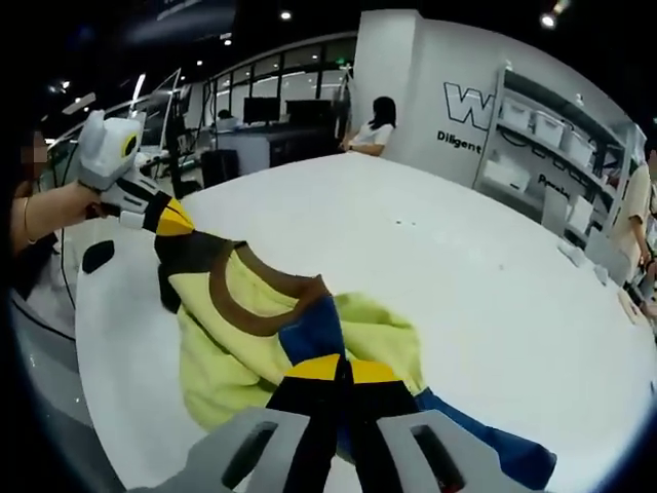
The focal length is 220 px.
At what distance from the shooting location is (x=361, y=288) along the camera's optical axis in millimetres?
269

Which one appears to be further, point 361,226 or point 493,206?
point 493,206

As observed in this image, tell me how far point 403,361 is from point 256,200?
16.99 inches

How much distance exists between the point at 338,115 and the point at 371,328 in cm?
257.7

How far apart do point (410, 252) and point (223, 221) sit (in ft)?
1.129

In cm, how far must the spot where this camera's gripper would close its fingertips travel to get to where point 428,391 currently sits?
9.4

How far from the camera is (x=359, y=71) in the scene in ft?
5.857

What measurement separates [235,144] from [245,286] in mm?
2437

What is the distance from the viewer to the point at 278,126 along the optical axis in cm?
218.2

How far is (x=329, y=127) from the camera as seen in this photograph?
2.215 metres

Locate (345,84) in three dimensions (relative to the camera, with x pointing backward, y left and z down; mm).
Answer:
(-1875, -53, -1943)

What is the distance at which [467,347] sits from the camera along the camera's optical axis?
8.01 inches

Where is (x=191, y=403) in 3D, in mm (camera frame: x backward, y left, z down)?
(-112, 119, 117)

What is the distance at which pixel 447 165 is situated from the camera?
2.127 meters

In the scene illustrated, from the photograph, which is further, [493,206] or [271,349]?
[493,206]

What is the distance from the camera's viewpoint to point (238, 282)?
7.69 inches

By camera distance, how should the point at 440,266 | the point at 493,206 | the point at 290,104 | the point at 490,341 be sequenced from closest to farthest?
the point at 490,341
the point at 440,266
the point at 493,206
the point at 290,104

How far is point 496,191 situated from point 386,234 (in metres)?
2.143

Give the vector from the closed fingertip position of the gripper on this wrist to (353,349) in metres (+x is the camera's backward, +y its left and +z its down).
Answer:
(-0.038, 0.001, 0.020)

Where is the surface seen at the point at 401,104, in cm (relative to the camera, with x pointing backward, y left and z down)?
(-181.0, -64.7, -161.6)

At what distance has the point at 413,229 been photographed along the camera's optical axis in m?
0.408

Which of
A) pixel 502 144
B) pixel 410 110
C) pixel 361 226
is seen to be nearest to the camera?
pixel 361 226

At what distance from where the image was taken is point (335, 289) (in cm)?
26.3

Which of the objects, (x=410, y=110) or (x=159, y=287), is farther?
(x=410, y=110)

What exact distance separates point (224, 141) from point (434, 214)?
2.580 metres

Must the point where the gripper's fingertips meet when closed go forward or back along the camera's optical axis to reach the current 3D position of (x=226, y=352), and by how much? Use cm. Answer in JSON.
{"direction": "forward", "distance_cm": 2.3}

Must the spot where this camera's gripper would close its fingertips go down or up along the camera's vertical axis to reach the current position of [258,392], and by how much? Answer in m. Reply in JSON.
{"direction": "down", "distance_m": 0.047}
